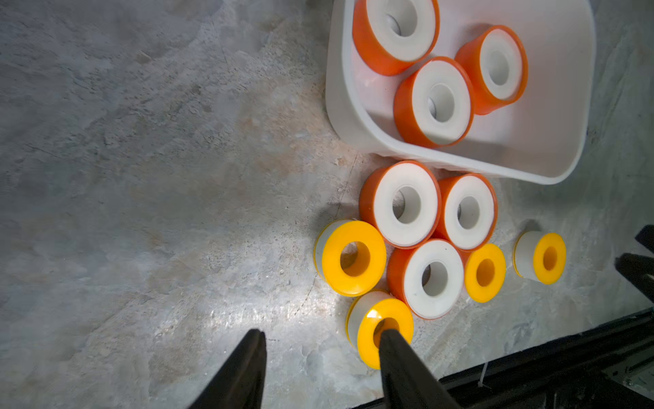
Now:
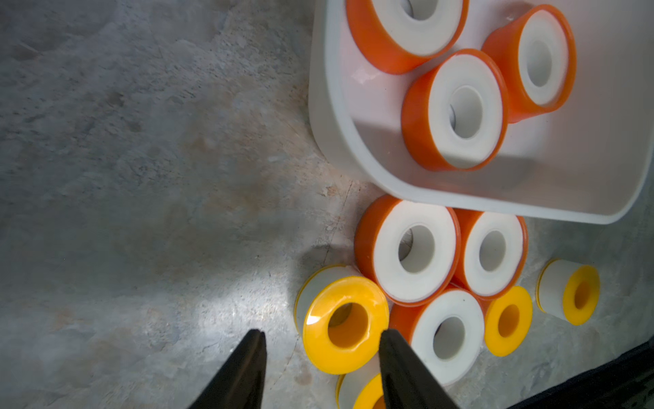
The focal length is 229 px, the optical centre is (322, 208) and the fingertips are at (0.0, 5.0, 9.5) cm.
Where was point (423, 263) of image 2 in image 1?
[412, 217]
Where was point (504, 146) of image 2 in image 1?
[474, 131]
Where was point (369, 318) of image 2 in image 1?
[371, 255]
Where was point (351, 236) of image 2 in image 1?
[356, 197]
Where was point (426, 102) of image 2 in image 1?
[410, 94]
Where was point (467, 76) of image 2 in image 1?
[441, 76]
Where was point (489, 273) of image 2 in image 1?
[466, 230]
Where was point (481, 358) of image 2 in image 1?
[466, 311]
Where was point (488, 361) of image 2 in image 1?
[473, 315]
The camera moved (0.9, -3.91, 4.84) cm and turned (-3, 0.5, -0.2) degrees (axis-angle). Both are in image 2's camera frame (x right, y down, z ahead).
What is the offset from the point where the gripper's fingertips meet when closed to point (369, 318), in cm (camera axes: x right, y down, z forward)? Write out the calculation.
Match in image 1: (371, 255)
Lens distortion: small
Without the rotation = (371, 255) rotated by (3, -0.5, 0.2) degrees = (368, 243)
Disparity in y = 243 - 318 = -75 px
Pixels from centre = 243 - 208 = 35 px
Depth = (focal length * move down - pixels from centre * move ahead) / disparity = (229 * (-3.91) - 35 * 4.84) / (-75) = (-895.39 - 169.4) / (-75) = -1064.79 / (-75) = 14.2 cm
Right of the camera ~ 2.8 cm
Down from the camera ~ 6.4 cm
Offset = (right, down, depth) - fingertips = (2.8, 6.4, 14.2) - (0.0, 5.0, 9.5) = (2.8, 1.4, 4.7) cm
If I closed now, would that point be between the fingertips? no
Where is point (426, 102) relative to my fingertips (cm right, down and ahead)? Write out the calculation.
Match in image 1: (410, 94)
Lens distortion: small, but non-square pixels can throw off triangulation
Depth ~ 14.3 cm
Right of the camera ~ 6.5 cm
Down from the camera ~ -6.2 cm
Offset = (right, down, depth) - fingertips = (6.5, -6.2, 14.3) - (0.0, 5.0, 9.5) = (6.5, -11.2, 4.8) cm
If I closed now, would that point be between the fingertips? no
